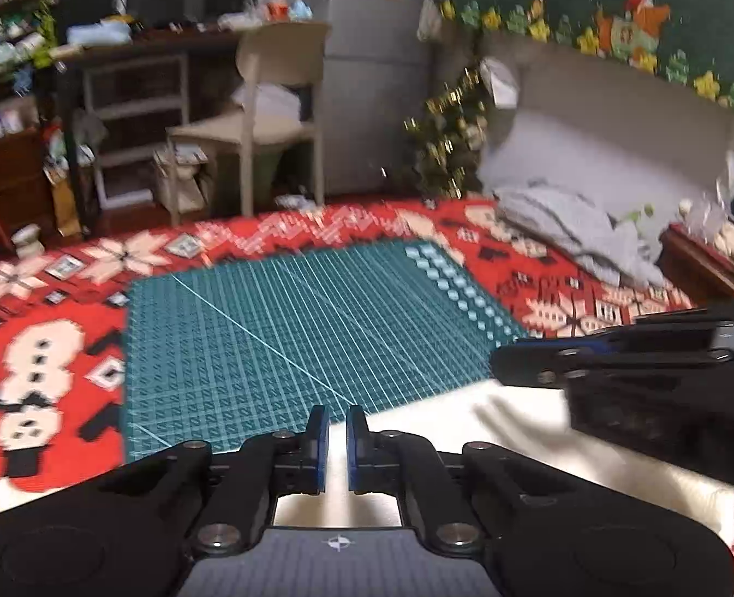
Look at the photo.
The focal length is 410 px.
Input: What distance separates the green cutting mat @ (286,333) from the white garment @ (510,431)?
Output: ~165 mm
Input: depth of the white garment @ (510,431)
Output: 225 mm or so.
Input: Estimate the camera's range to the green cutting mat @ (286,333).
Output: The green cutting mat @ (286,333) sits about 284 mm away.
